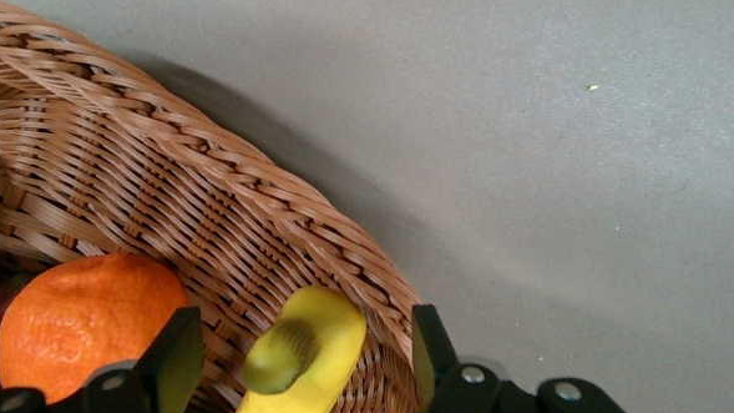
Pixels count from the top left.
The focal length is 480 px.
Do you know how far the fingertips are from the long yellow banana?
0.029 m
